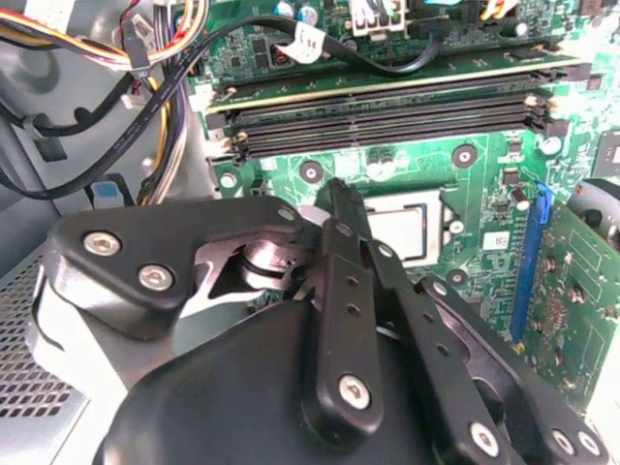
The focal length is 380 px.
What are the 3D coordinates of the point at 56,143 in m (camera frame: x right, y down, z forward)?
(-0.139, -0.048, 0.209)

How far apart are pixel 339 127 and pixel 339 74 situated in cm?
2.5

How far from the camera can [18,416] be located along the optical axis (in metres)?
0.109

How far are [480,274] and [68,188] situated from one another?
21.9 cm

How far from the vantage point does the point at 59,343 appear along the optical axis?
0.073m

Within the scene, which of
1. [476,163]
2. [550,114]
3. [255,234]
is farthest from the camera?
[476,163]

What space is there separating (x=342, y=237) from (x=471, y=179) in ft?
0.351

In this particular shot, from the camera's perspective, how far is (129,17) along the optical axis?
17.0 centimetres

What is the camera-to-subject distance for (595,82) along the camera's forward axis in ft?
0.534

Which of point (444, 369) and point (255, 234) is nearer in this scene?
point (444, 369)

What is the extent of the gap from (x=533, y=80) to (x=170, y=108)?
0.161 meters

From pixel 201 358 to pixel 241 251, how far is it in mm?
49

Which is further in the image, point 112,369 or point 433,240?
point 433,240

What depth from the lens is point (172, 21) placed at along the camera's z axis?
156 mm

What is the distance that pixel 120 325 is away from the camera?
0.226ft

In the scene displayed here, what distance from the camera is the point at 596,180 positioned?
160mm

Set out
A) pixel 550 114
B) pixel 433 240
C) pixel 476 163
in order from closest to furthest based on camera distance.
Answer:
pixel 550 114, pixel 476 163, pixel 433 240

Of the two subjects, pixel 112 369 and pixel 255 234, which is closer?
pixel 112 369

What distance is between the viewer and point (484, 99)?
0.166 meters

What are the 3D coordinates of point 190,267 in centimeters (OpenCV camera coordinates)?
(-2.4, 0.8, 7.8)

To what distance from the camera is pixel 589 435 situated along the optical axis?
8.6 cm

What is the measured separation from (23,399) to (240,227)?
8.8cm

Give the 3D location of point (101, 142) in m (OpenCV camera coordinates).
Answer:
(-0.114, -0.048, 0.208)
